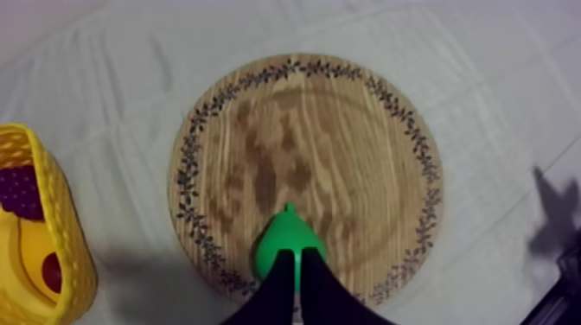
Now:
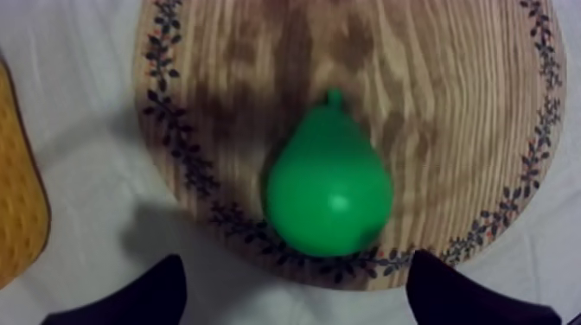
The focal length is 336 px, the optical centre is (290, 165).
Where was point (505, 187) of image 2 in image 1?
[406, 249]
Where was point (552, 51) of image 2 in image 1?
[429, 158]
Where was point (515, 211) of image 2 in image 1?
[417, 263]
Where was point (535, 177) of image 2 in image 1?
[428, 239]
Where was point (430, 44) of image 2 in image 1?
[346, 170]
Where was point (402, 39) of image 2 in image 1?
[328, 169]
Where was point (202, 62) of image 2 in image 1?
[212, 188]
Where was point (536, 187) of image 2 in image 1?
[430, 246]
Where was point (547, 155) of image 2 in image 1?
[435, 224]
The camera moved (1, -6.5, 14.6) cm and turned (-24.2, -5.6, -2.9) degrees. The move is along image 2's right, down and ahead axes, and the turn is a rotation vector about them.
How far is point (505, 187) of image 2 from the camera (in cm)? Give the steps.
In image 1: (406, 249)
Lens distortion: too large to triangulate
Estimated depth ≈ 20.6 cm
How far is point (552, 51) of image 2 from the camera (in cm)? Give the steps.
In image 1: (429, 158)
Lens distortion: too large to triangulate
Estimated depth ≈ 18.9 cm
